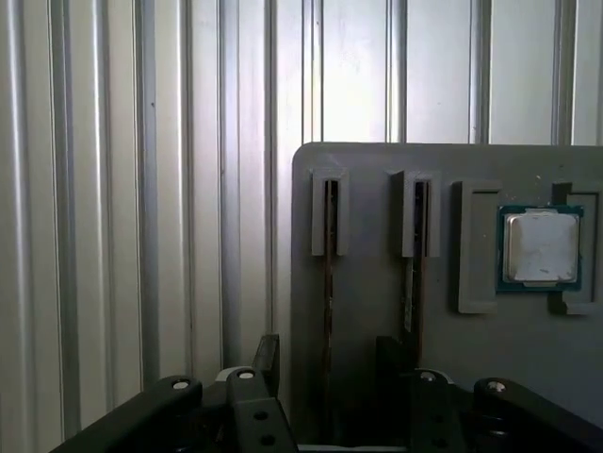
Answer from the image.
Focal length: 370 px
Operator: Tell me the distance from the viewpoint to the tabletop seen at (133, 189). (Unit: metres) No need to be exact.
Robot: 0.18 m
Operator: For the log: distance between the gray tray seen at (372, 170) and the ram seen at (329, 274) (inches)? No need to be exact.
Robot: 2 in
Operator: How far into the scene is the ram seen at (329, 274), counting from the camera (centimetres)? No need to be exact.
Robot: 16 cm
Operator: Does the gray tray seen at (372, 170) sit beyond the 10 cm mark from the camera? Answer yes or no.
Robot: yes
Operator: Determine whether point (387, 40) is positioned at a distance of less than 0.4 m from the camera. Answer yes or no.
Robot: yes
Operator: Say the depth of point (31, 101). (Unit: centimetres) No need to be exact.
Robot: 17 cm
